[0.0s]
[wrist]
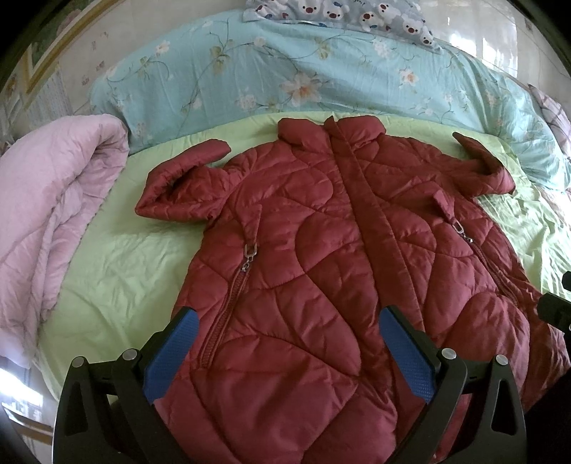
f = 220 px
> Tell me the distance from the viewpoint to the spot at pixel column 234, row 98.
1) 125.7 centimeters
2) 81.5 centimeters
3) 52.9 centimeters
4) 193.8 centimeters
3)
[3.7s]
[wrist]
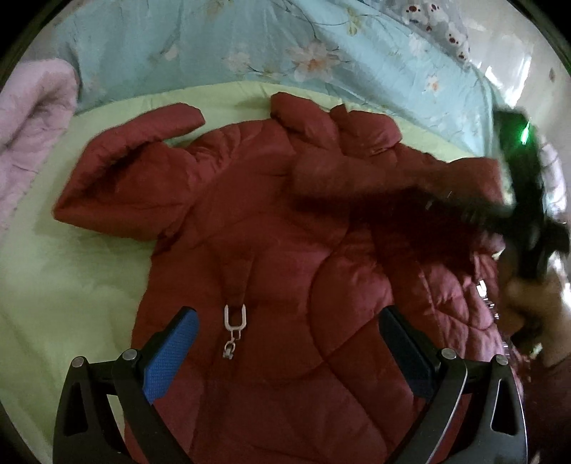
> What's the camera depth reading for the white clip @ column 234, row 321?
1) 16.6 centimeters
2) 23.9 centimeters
1)
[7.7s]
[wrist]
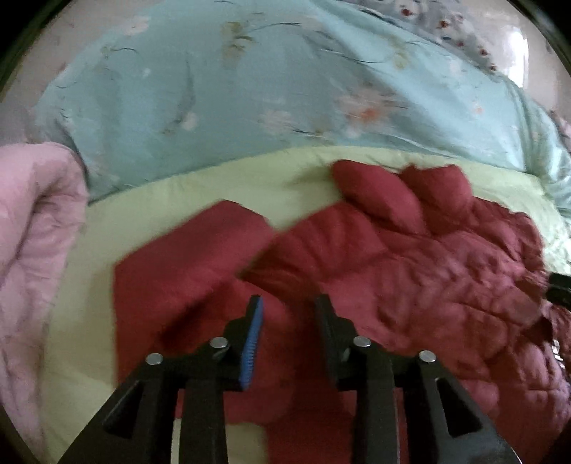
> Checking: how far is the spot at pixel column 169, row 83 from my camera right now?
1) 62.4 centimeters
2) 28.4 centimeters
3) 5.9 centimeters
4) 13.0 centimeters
2)
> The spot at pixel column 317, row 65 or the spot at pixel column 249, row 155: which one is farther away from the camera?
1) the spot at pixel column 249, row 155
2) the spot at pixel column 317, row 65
1)
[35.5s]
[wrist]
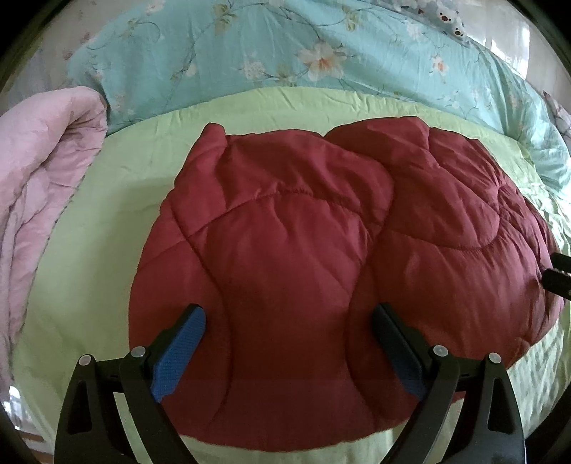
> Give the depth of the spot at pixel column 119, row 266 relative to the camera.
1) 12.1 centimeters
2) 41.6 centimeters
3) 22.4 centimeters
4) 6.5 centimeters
3)
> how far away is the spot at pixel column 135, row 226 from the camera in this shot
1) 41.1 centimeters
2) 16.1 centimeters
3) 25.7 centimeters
3)
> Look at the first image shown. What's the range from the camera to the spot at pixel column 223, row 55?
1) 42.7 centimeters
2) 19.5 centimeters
1)
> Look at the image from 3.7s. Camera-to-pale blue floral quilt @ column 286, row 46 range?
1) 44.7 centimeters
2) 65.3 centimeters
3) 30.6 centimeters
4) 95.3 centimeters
3)
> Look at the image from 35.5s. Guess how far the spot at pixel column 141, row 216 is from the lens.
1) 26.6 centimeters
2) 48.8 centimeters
1)
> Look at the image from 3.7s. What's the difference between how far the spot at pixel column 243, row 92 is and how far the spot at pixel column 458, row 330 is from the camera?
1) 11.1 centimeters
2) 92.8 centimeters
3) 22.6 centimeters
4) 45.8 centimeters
3)
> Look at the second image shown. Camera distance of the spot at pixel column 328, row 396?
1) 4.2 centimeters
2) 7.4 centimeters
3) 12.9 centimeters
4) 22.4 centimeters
3)
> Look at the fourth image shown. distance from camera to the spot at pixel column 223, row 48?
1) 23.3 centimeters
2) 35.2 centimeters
2)
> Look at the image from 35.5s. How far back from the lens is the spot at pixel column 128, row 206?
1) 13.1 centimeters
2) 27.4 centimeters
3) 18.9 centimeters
2)
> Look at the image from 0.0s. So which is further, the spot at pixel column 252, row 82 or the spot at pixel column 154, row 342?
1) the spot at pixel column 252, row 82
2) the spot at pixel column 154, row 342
1)
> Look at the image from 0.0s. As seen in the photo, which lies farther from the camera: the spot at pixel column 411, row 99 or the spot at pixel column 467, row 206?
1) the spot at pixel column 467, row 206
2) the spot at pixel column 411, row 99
2)
